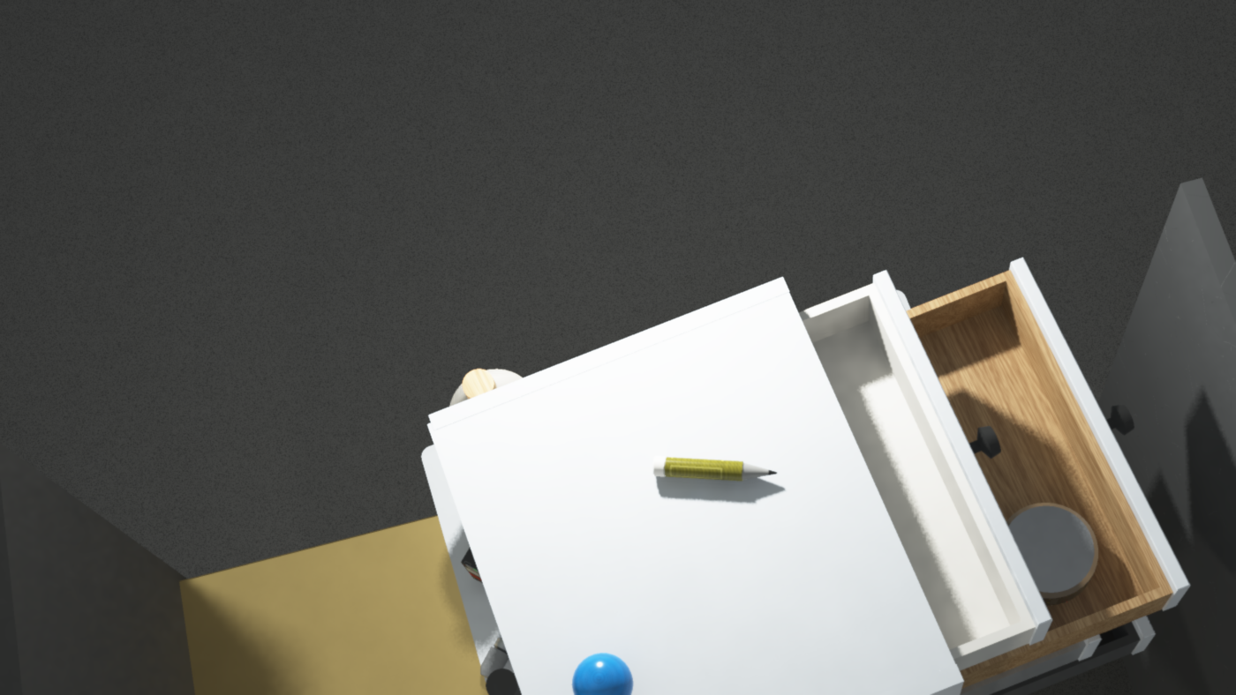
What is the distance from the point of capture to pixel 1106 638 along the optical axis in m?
1.77

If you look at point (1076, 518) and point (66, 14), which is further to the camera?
point (66, 14)

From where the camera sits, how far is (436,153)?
2866 millimetres

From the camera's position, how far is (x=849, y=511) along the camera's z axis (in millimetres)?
1464

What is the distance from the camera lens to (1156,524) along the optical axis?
5.055 feet

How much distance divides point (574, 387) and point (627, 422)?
0.06 meters

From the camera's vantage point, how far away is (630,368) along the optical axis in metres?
1.53

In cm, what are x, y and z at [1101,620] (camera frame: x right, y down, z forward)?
(40.2, 22.7, 153.1)

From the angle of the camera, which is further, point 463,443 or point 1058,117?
point 1058,117

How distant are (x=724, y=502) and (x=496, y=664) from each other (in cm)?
53.0

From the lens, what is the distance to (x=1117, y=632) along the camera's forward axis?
68.86 inches

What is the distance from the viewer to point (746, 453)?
1.49 m

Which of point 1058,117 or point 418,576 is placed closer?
point 418,576

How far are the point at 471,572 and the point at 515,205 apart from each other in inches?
38.90

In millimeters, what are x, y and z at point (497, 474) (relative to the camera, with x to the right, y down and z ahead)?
(-99, 104, 1510)

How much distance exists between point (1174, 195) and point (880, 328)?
1289 mm

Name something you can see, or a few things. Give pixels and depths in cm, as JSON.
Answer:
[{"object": "marker", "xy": [706, 468], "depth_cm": 147.4}, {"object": "can", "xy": [1055, 549], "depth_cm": 158.2}]

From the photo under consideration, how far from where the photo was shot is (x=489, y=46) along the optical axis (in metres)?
2.92
